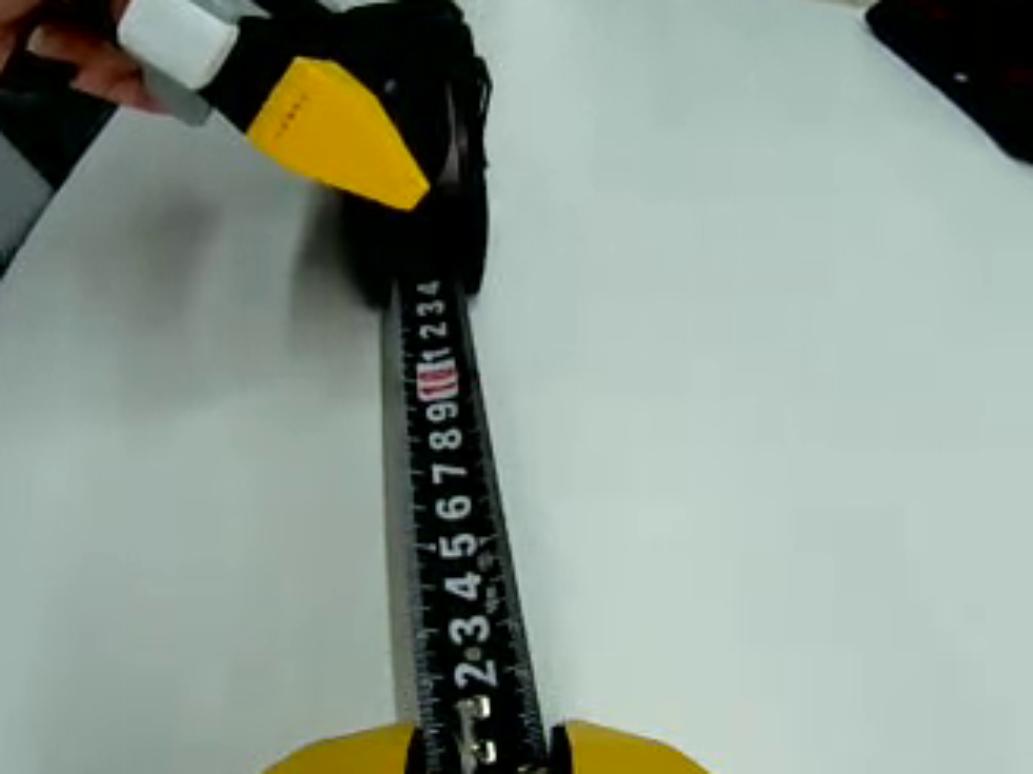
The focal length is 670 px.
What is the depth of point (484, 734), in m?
0.111
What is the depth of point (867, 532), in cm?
16.3
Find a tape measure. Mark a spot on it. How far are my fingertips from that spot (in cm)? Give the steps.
Where the fingertips would meet: pixel (508, 698), depth ~ 12.5 cm
Tape measure: pixel (456, 570), depth ~ 13.4 cm
Forward = object depth - fingertip depth = 13.4 - 12.5 = 0.9 cm
Right of the fingertips ~ -1.1 cm
Down from the fingertips ~ -2.5 cm
Straight-line distance = sqrt(forward**2 + right**2 + down**2) = sqrt(0.9**2 + (-1.1)**2 + (-2.5)**2) = 2.9 cm
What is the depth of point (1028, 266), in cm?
23.8
